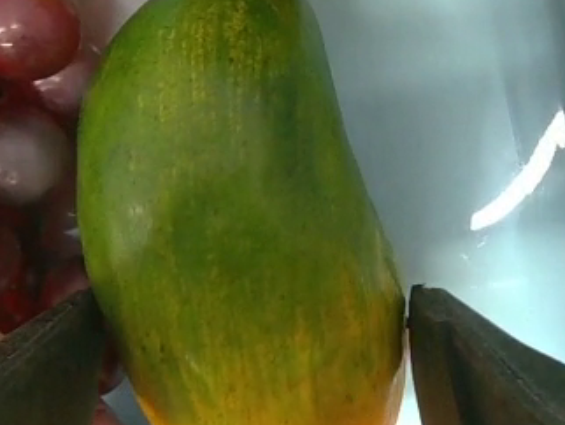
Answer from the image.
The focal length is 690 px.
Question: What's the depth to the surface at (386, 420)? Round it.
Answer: approximately 13 cm

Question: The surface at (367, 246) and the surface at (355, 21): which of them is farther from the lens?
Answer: the surface at (355, 21)

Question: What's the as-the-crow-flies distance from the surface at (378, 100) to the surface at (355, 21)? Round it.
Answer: approximately 2 cm

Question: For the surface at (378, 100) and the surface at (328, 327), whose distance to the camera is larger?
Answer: the surface at (378, 100)

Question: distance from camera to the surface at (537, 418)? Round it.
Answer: approximately 8 cm

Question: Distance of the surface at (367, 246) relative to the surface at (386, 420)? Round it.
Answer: approximately 4 cm

